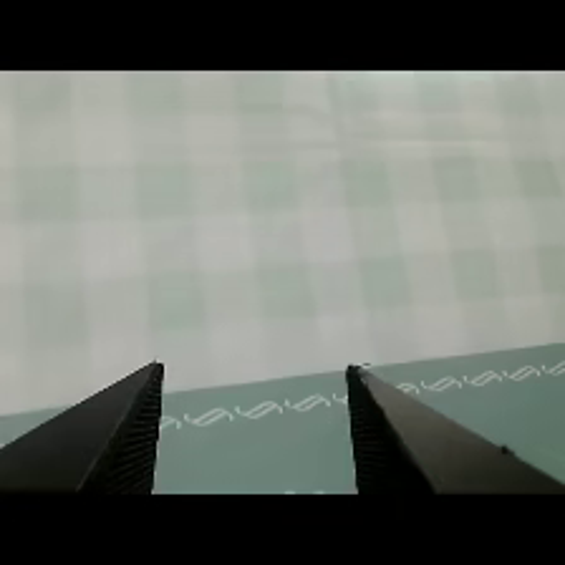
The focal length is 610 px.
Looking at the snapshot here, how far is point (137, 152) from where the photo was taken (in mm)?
428

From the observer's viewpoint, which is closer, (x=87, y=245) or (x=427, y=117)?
(x=87, y=245)

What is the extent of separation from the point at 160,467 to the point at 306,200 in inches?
8.47

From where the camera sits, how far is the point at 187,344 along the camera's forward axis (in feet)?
1.324

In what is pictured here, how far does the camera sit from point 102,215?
0.411m

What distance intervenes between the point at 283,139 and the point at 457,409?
23.8cm

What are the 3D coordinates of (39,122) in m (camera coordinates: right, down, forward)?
(-0.154, -0.117, 0.416)

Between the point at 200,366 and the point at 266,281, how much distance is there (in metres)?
0.076

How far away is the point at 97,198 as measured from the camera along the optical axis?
1.356 ft

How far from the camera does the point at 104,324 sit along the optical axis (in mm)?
394

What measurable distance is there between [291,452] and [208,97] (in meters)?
0.264

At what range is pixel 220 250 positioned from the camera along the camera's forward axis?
425 mm

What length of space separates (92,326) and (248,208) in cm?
13.8

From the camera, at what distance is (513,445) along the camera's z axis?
0.444 metres

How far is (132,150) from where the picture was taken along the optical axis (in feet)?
1.402

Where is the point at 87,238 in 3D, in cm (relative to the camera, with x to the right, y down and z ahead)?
(-11.8, -3.6, 40.5)

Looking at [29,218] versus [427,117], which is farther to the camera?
[427,117]

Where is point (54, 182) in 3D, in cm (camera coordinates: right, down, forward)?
(-14.1, -7.4, 40.9)

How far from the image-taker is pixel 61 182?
41.0cm

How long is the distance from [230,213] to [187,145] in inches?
2.33

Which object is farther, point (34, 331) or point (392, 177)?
point (392, 177)
